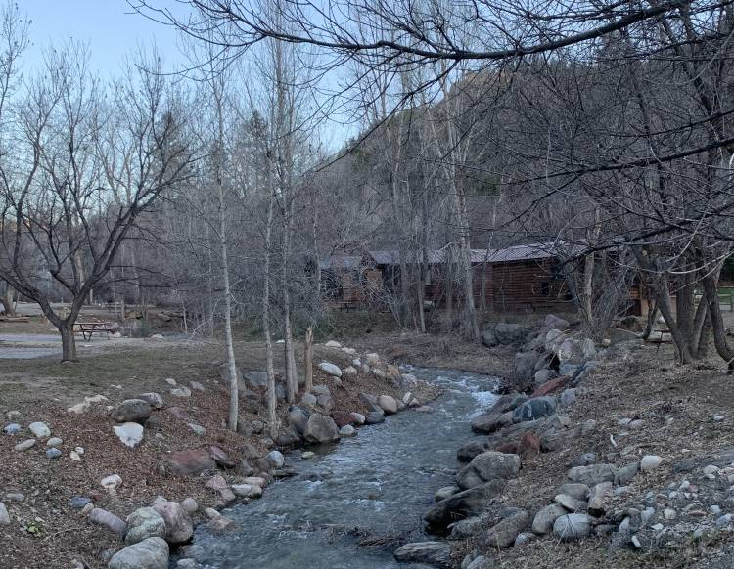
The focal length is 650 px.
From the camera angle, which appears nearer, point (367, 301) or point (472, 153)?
point (472, 153)

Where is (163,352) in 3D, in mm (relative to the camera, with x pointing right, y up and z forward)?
(-4715, -1579, 15094)

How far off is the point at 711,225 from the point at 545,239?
157cm

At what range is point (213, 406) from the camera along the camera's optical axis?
11.7 meters

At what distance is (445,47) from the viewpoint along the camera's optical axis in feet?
9.96

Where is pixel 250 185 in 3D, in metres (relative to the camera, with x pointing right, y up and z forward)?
(-2.22, 1.89, 12.34)

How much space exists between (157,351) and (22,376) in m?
4.66

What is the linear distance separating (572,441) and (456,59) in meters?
6.51

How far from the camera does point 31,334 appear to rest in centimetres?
2289

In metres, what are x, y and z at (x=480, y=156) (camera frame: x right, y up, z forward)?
(1.32, 1.49, 7.58)

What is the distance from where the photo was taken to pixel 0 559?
19.4ft

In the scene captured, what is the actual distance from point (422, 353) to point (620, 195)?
61.7ft

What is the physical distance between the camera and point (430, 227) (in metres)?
24.1

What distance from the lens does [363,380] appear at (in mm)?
15938

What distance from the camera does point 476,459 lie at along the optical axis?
8453mm

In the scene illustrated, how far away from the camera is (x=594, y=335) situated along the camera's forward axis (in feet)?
55.1

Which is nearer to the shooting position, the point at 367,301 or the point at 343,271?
the point at 343,271

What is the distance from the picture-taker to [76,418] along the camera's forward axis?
8.94 metres

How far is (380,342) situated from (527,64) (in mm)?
22575

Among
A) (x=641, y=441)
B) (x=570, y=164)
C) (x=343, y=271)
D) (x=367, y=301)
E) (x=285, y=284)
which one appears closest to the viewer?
(x=570, y=164)

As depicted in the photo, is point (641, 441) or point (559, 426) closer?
point (641, 441)

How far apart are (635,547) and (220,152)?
8.44 metres

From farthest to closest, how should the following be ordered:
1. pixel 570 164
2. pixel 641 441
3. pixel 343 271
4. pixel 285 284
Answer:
pixel 343 271 > pixel 285 284 > pixel 641 441 > pixel 570 164
